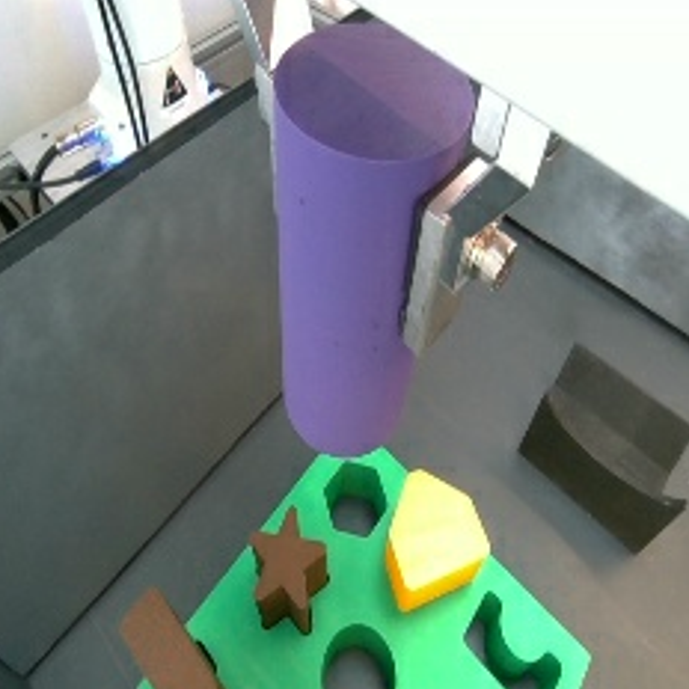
Query: Which is nearer in depth, pixel [54, 147] or pixel [277, 574]?
Result: Pixel [277, 574].
Query: please estimate depth for pixel [485, 577]
Result: 35.8 cm.
Query: Please report the distance between the lens and pixel [117, 271].
Result: 39.7 cm.
Query: How far does pixel [4, 298] lie from the point of view of this shot?
Result: 35.0 cm.
Query: What's the camera's distance to pixel [446, 155]?
Result: 11.7 cm.
